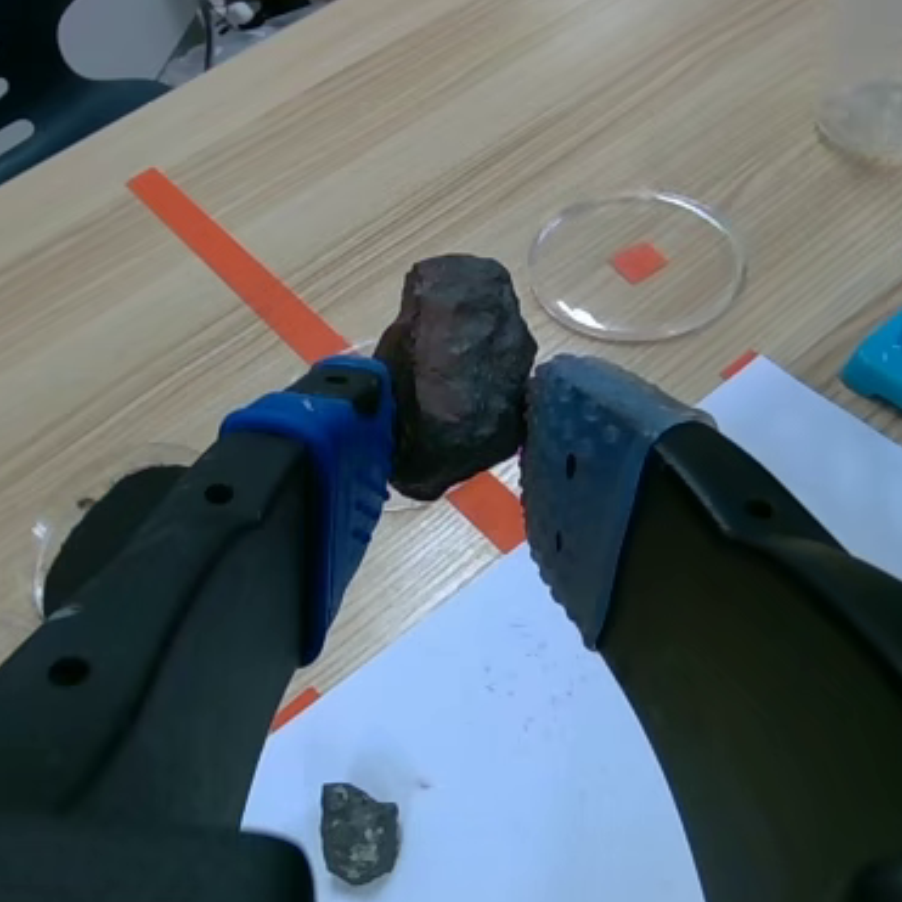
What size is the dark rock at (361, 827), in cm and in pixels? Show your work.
Physical size ≈ 2.6 cm
Opposite edges: (361, 791), (361, 883)
Size in the image = 883 − 791 = 92 px
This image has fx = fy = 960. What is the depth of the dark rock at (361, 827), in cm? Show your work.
Depth = focal length × physical size ÷ size in the image = 960 × 2.6 ÷ 92 = 27.1 cm
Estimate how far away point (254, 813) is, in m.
0.30
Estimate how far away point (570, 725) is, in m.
0.30
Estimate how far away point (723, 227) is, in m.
0.43
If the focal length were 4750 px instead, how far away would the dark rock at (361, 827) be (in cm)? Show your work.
Depth = focal length × physical size ÷ size in the image = 4750 × 2.6 ÷ 92 = 134.2 cm
